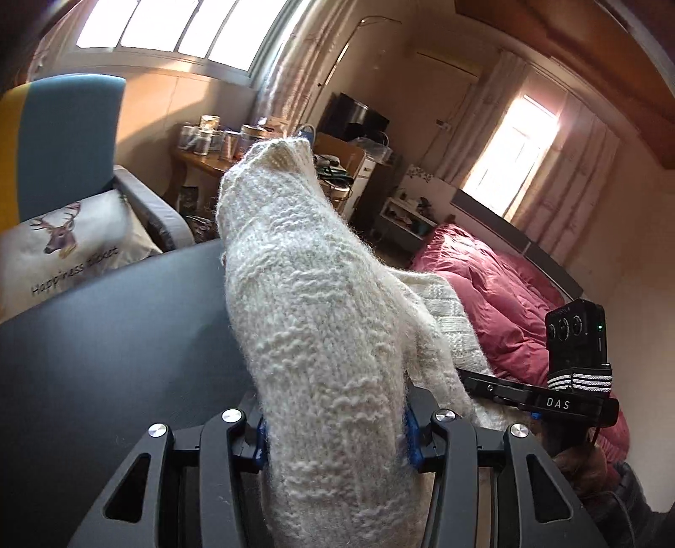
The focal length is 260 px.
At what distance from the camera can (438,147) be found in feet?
7.055

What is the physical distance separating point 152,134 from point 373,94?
2103 millimetres

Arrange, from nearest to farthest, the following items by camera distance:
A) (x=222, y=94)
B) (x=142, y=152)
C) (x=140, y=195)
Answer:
(x=140, y=195), (x=142, y=152), (x=222, y=94)

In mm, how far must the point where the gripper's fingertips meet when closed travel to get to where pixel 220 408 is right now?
195

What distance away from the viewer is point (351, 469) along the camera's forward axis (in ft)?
0.226

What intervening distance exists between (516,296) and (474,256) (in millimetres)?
387

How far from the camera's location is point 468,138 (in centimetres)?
194.4

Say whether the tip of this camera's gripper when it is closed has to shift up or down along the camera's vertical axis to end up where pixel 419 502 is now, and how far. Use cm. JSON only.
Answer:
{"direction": "down", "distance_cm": 4.4}

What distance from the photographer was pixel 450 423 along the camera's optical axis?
7.8 cm

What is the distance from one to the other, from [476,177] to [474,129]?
0.507 meters

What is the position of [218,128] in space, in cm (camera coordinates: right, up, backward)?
(-59.7, 84.5, -101.0)

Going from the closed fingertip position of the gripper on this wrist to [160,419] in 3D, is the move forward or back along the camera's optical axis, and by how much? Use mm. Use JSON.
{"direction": "forward", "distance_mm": 70}

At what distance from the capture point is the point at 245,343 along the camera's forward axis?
0.092 metres

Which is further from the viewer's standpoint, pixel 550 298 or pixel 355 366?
pixel 550 298

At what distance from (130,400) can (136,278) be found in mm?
211

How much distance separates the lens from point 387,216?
2371mm

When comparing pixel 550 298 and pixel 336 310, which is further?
pixel 550 298

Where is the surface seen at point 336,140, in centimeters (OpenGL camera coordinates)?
(0.0, 118.6, -172.7)

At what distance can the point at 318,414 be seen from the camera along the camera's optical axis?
7.4 cm

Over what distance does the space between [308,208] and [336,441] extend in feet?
0.325

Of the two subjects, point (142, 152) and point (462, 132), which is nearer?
point (142, 152)

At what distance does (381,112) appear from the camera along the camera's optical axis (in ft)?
7.107

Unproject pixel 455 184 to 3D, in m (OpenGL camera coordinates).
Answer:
(1.157, 1.082, -2.180)

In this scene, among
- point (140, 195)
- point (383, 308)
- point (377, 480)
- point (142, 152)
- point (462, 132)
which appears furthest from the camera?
point (462, 132)

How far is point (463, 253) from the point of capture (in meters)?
1.256

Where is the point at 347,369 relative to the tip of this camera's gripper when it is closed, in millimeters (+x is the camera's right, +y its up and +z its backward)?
(4, 11, 52)

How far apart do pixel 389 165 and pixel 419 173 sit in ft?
1.031
